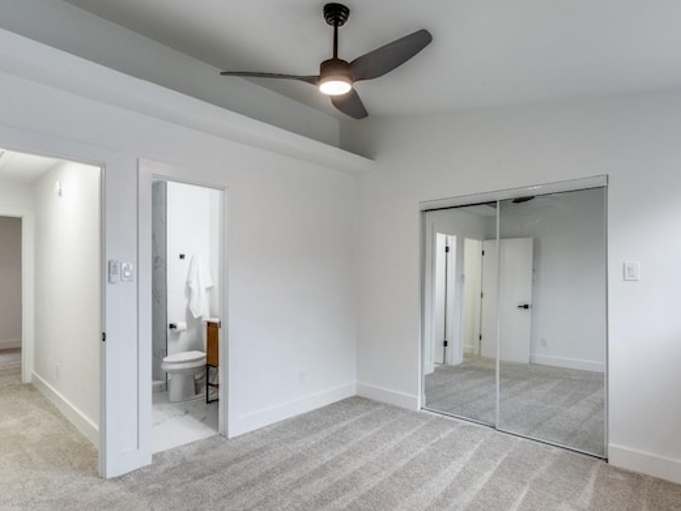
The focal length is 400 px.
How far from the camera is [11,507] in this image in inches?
88.4

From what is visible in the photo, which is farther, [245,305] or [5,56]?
[245,305]

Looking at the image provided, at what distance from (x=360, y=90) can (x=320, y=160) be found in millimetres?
751

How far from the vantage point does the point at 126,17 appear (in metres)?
2.65

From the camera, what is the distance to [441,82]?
325 centimetres

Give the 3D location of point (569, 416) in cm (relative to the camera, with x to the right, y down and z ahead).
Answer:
(193, 136, 353)

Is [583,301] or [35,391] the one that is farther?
[35,391]

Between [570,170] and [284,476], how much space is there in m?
3.11

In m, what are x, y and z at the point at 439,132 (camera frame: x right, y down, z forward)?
(0.94, -1.18, 3.97)

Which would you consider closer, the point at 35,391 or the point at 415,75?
the point at 415,75

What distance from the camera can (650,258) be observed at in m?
2.95

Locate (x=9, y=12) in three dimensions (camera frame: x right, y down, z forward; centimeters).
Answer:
(-194, -143, 228)

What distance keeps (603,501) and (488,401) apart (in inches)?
51.6

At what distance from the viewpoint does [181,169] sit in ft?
9.89

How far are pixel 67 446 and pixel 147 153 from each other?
7.85ft

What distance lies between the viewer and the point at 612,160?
10.2 feet

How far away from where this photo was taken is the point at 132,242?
2.75m

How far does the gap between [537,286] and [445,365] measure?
1237mm

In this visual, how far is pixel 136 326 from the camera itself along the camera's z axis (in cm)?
277

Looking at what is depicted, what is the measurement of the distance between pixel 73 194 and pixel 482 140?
3862mm

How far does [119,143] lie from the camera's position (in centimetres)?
268

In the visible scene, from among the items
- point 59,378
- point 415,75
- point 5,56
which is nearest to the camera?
point 5,56

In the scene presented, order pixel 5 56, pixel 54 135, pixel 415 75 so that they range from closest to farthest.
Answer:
1. pixel 5 56
2. pixel 54 135
3. pixel 415 75
